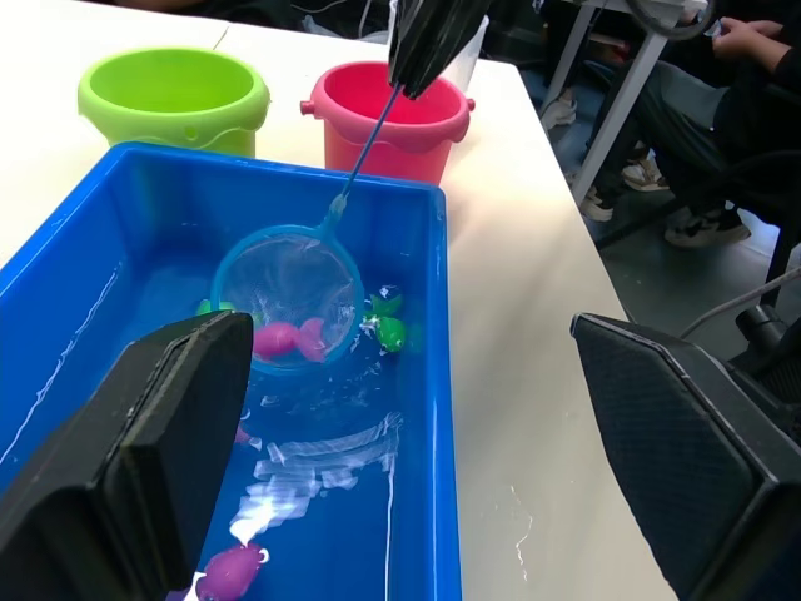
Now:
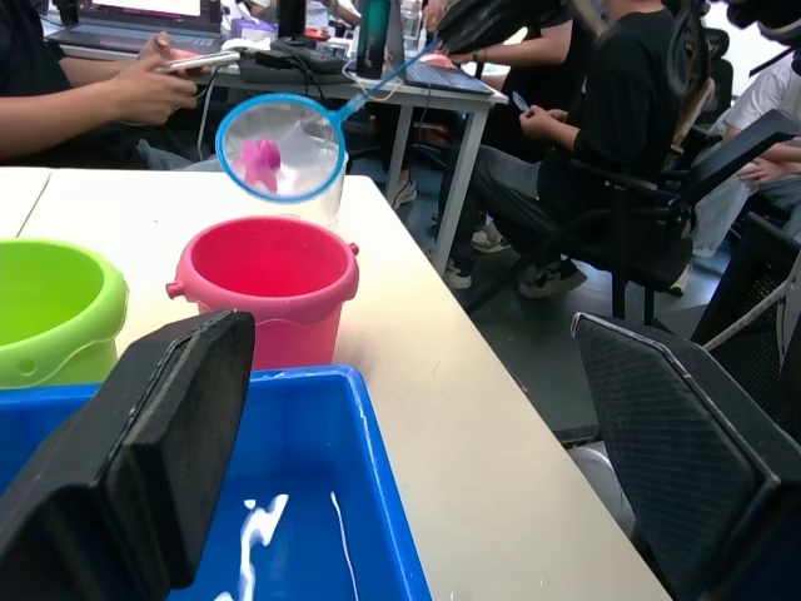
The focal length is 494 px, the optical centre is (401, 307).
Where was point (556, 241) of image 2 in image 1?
[720, 181]
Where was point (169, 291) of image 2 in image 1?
[302, 107]
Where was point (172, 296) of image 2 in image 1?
[303, 112]
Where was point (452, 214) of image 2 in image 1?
[606, 137]
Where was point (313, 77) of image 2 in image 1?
out of view
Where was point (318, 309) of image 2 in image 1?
[423, 141]
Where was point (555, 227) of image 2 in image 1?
[722, 165]
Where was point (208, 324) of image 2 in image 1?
on the gripper
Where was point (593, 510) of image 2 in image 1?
hidden
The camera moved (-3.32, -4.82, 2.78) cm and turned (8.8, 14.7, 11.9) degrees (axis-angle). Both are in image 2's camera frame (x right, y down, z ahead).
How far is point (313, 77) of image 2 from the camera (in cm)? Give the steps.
In image 1: out of view, so can't triangulate
Depth by eye ~ 103.7 cm
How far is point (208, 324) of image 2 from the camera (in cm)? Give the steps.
In image 1: it moves with the camera, so can't triangulate
Depth by eye ~ 7.7 cm
